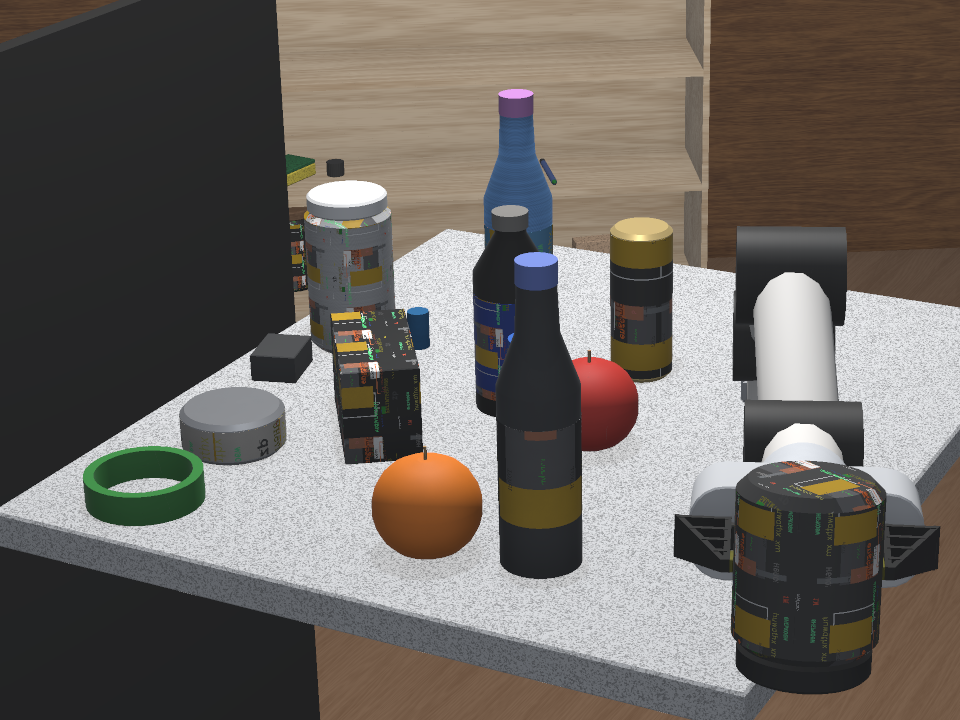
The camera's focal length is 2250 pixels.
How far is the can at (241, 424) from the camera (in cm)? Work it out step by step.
True size ~ 8.4 cm
Opposite edges: (180, 429), (285, 422)
Size in the image = sqrt((285 - 180)**2 + (429 - 422)**2) = 105 px
Distance = focal length * true size / size in the image = 2250 * 8.4 / 105 = 180.0 cm
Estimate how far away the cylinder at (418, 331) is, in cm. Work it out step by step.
True size ~ 3.8 cm
Opposite edges: (417, 307), (419, 349)
Size in the image = sqrt((419 - 417)**2 + (349 - 307)**2) = 42 px
Distance = focal length * true size / size in the image = 2250 * 3.8 / 42 = 203.6 cm
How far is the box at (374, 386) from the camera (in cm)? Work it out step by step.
True size ~ 6.9 cm
Opposite edges: (334, 389), (419, 383)
Size in the image = sqrt((419 - 334)**2 + (389 - 383)**2) = 85 px
Distance = focal length * true size / size in the image = 2250 * 6.9 / 85 = 182.6 cm
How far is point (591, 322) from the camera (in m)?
2.055
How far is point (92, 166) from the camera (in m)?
2.094
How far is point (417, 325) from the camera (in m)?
1.995
